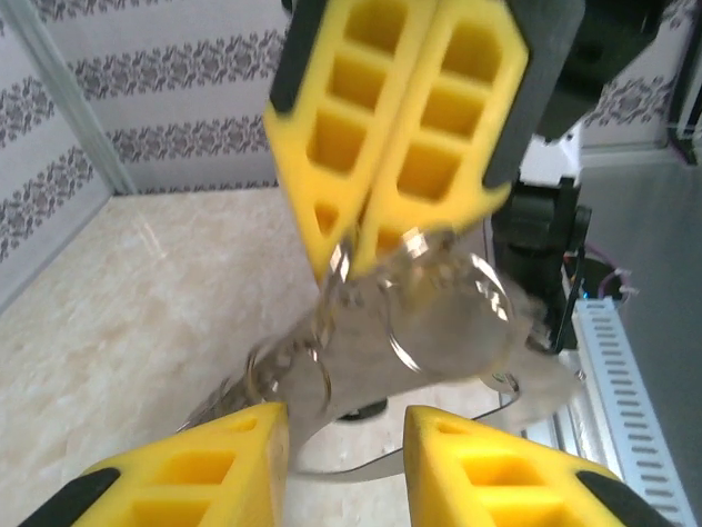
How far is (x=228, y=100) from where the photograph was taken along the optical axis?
76.7 cm

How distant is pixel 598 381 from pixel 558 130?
14.30 inches

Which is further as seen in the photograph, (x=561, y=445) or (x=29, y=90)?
(x=29, y=90)

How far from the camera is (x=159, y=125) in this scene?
82.1 cm

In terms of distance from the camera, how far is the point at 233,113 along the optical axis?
30.80 inches

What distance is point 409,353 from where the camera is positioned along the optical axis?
0.081 metres

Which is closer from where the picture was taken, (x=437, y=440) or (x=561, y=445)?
(x=437, y=440)

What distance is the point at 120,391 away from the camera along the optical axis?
1.633 ft

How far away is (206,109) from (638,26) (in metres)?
0.789

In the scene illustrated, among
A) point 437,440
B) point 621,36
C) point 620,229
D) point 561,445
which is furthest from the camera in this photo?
point 620,229

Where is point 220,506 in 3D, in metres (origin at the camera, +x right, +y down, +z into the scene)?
(-0.017, 0.032, 0.056)

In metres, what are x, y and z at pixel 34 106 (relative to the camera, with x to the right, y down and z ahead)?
(-0.553, -0.275, 0.746)

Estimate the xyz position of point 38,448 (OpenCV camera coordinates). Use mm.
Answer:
(-337, 200, 458)

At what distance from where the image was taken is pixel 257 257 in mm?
644

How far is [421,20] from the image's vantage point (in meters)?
0.083

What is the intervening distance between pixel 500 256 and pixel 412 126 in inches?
16.25

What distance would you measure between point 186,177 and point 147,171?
8.6cm

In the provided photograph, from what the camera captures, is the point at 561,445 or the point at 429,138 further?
the point at 561,445

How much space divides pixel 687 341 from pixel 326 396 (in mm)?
483

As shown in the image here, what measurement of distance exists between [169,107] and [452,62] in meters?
0.826

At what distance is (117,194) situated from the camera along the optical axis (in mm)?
918

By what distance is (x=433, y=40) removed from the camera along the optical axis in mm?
82

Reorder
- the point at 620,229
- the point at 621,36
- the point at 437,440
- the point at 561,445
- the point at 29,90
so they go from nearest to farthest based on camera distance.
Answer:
the point at 437,440 < the point at 621,36 < the point at 561,445 < the point at 620,229 < the point at 29,90
